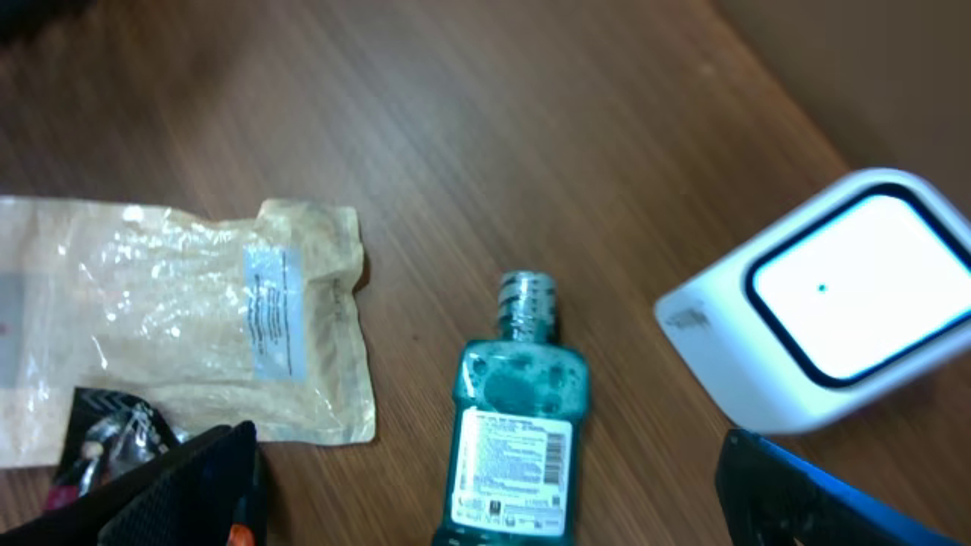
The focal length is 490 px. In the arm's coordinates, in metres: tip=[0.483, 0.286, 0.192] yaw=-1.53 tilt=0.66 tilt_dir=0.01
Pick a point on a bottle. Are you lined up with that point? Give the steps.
Bottle: pixel (521, 393)
Going straight down, the gripper lands at: (474, 412)
Gap right in the image ≈ 0.024 m
Gap up in the image ≈ 0.010 m
Image right, in the arm's axes = (cos(yaw), sin(yaw)) = (cos(-1.53), sin(-1.53)) = (0.041, -0.999)
Image up, in the arm's axes = (-sin(yaw), cos(yaw)) = (0.999, 0.041)
Move = gap right × image right + gap up × image up = 0.024 × (0.041, -0.999) + 0.010 × (0.999, 0.041) = (0.011, -0.024) m
New position = tip + move = (0.483, 0.286) + (0.011, -0.024) = (0.494, 0.262) m
Distance to move = √(0.011² + (-0.024)²) = 0.026 m
Lined up (within 0.02 m)? 0.026 ≥ 0.02, so no
